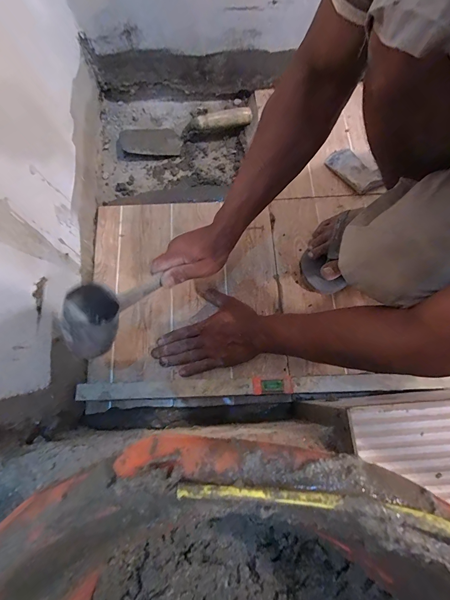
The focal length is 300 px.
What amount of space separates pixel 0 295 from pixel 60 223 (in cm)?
18.2

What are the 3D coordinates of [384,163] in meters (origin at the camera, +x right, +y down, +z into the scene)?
(0.203, -0.173, 0.378)

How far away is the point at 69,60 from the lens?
556 mm

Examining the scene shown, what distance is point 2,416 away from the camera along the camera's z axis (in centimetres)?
30.7

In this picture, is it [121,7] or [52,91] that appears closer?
[52,91]

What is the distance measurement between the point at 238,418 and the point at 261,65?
75.8 cm

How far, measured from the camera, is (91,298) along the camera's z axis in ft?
1.061

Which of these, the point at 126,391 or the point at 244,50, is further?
the point at 244,50

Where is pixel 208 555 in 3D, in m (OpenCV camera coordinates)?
(-0.011, 0.171, 0.199)

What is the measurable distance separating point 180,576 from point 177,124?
2.613 feet

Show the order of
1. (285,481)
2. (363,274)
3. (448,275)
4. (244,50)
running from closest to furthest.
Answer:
(285,481) → (448,275) → (363,274) → (244,50)

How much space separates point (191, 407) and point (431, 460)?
0.333m

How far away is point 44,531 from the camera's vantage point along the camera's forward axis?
0.126 meters

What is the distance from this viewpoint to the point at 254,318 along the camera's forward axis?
0.499 metres

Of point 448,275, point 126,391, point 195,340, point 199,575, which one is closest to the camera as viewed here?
point 199,575

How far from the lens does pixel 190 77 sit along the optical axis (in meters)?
0.682

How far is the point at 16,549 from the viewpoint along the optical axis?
125mm

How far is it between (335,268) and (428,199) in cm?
23.1

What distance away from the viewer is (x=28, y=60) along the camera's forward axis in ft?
1.433

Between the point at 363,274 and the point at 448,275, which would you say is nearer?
the point at 448,275

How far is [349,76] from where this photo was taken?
0.365m

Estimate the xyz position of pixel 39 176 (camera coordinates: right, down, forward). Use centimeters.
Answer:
(-25.7, -17.2, 41.3)

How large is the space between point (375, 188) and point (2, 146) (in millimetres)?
633
